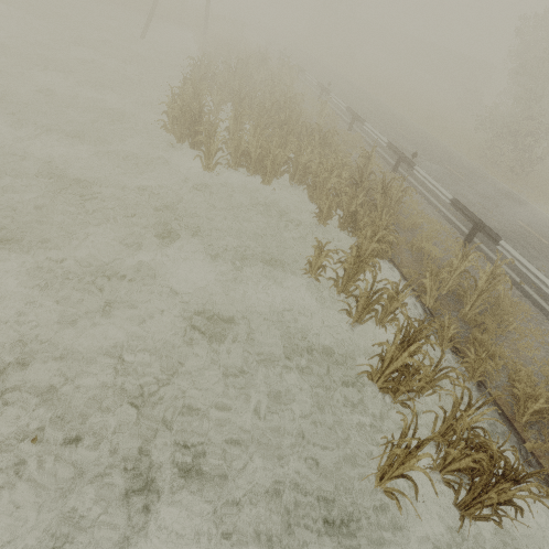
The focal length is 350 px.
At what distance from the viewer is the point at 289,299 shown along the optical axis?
789cm

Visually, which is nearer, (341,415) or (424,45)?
(341,415)

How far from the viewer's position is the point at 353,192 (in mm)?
9353

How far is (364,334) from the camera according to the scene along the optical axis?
761 centimetres

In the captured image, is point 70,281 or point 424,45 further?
point 424,45

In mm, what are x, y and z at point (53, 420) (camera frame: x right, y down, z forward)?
(-2882, 1899, 5027)

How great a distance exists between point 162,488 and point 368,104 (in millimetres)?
25845

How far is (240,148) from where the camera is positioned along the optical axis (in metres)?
11.1

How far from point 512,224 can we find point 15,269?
49.9ft

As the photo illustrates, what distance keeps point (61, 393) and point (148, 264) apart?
303 centimetres

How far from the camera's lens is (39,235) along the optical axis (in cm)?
752

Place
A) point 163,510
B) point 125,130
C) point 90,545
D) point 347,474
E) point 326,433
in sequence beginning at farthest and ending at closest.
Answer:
point 125,130 > point 326,433 > point 347,474 > point 163,510 > point 90,545

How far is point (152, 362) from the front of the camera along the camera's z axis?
19.7ft

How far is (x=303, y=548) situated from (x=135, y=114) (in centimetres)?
1417

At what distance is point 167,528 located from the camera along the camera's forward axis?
4415 mm

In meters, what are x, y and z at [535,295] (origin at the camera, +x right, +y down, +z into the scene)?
(7.24, 0.58, 9.26)

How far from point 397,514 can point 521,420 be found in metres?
2.65

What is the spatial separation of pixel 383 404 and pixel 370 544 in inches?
82.6

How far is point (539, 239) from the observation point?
12.3 meters

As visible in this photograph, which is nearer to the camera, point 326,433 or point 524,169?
point 326,433

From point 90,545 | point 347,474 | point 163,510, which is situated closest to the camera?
point 90,545
